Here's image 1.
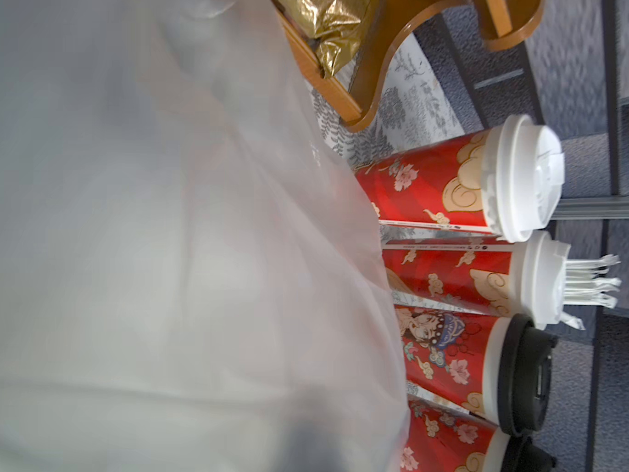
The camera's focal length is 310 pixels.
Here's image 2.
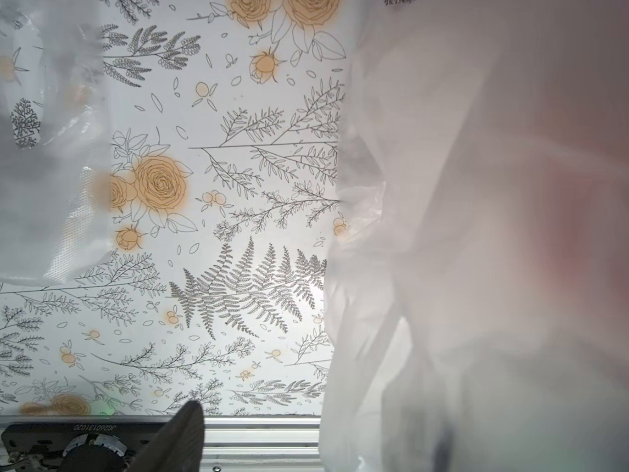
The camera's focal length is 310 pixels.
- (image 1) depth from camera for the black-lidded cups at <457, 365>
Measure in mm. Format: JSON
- {"estimate_mm": 255}
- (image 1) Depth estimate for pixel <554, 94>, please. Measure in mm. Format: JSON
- {"estimate_mm": 510}
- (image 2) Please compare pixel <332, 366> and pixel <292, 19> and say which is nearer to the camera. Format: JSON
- {"estimate": "pixel <292, 19>"}
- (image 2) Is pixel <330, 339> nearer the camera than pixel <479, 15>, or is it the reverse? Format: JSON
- {"estimate": "pixel <479, 15>"}
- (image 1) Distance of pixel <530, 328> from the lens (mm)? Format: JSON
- {"estimate_mm": 247}
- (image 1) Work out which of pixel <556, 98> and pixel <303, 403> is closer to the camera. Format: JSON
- {"estimate": "pixel <303, 403>"}
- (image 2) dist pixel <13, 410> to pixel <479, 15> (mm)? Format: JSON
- {"estimate_mm": 555}
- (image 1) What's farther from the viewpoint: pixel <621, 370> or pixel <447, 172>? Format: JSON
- {"estimate": "pixel <621, 370>"}
